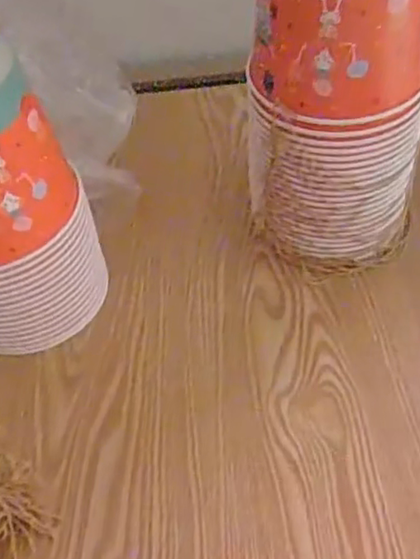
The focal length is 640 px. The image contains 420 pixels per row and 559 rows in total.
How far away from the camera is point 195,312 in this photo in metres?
0.628

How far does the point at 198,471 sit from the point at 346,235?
268 millimetres

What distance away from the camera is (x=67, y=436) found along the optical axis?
1.813 ft

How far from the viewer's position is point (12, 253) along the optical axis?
0.520 meters

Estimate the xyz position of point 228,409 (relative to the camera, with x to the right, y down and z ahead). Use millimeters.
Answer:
(16, 113, 558)

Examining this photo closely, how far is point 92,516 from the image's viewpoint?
0.508 meters

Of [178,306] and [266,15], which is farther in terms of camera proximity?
[178,306]

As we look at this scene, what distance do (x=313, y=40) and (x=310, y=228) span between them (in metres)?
0.189

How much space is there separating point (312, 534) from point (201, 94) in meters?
0.575

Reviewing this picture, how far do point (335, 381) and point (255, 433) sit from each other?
89 millimetres

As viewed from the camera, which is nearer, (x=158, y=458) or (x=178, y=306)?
(x=158, y=458)

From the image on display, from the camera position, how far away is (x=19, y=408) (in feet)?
1.864

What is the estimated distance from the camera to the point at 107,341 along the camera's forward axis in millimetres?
613

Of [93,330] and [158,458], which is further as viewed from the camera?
[93,330]

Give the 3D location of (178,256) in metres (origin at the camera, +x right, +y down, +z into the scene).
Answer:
(-0.032, -0.024, 0.675)

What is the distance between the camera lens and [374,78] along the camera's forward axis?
504 mm

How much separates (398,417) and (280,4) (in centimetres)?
35.0

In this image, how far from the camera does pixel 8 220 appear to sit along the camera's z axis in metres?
0.497

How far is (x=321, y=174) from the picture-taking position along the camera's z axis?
22.23 inches

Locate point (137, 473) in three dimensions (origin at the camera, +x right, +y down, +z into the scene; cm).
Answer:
(-5.9, 15.9, 52.6)

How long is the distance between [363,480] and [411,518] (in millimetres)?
45
